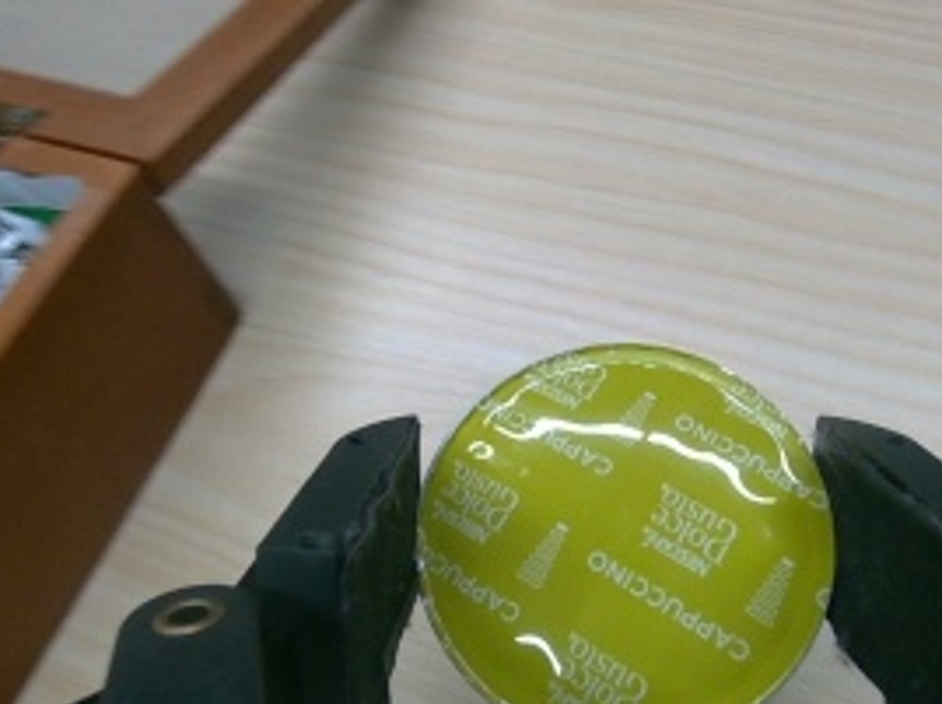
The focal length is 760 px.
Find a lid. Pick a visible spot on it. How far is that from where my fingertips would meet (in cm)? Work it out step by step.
Where the fingertips would meet: at (608, 464), depth ~ 11.2 cm
Lid: at (625, 551), depth ~ 8.6 cm
Ahead = object depth - fingertip depth = 8.6 - 11.2 = -2.6 cm
Right of the fingertips ~ 0.0 cm
Down from the fingertips ~ 0.8 cm
Straight-line distance = sqrt(ahead**2 + right**2 + down**2) = sqrt((-2.6)**2 + 0.0**2 + 0.8**2) = 2.7 cm
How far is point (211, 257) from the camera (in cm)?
19.9
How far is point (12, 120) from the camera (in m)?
0.15
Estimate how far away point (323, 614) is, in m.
0.07
